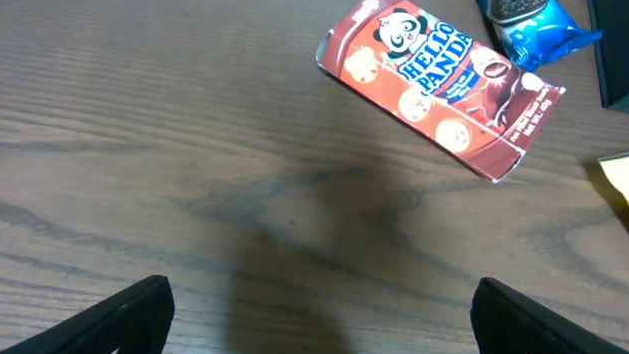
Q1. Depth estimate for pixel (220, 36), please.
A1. 25.5 centimeters

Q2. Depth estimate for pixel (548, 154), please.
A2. 22.5 centimeters

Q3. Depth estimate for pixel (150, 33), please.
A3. 25.4 centimeters

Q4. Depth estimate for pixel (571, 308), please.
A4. 18.8 centimeters

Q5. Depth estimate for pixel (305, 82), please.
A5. 24.1 centimeters

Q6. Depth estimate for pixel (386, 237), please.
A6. 20.1 centimeters

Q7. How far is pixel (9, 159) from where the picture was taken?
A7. 21.3 centimeters

